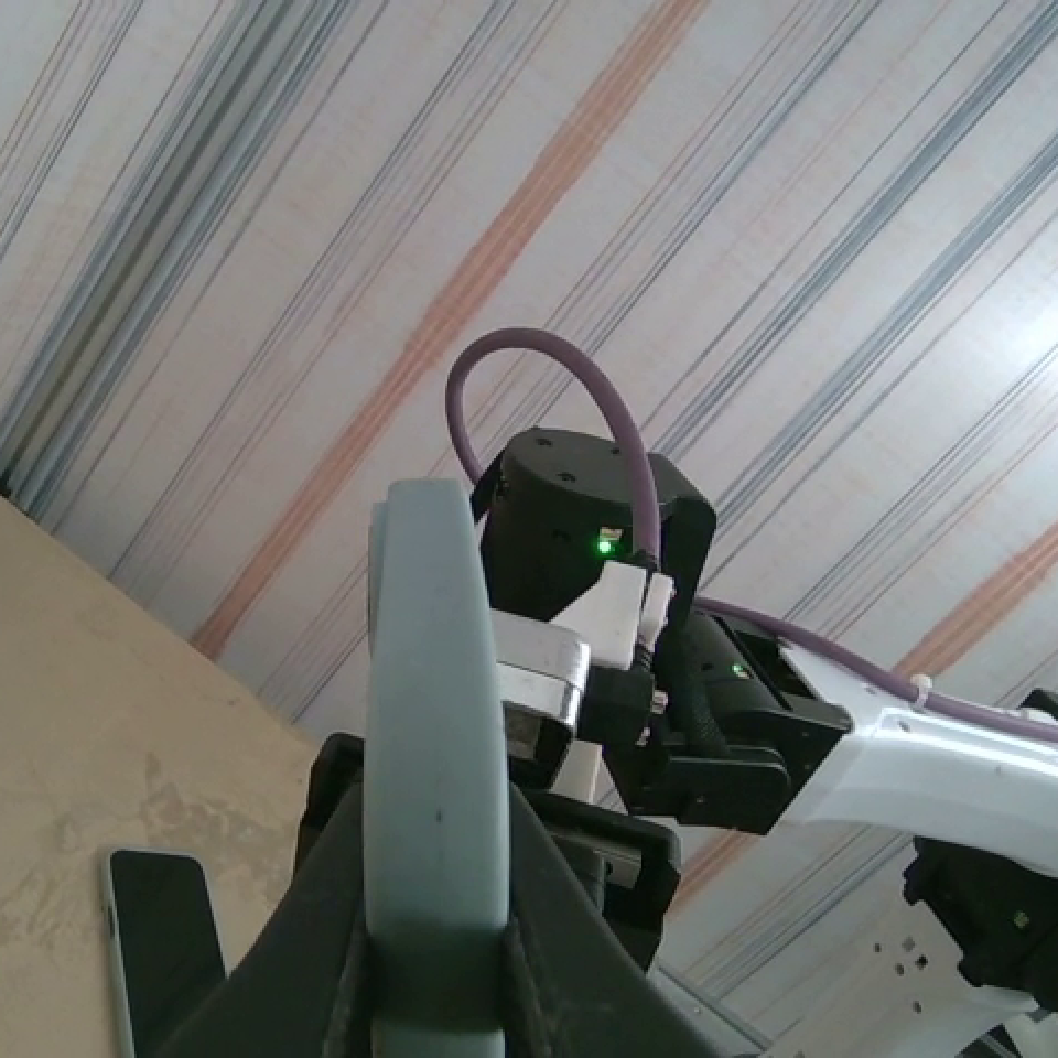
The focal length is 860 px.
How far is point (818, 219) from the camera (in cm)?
68.9
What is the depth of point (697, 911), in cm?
86.3
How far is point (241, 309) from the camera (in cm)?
78.4
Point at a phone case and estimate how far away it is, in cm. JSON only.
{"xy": [437, 728], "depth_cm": 7.7}
